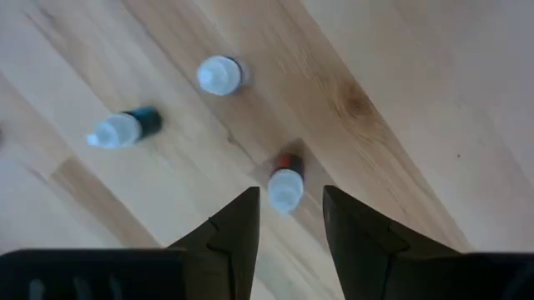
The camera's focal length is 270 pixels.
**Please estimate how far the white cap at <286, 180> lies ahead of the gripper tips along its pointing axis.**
Around 1 inch forward.

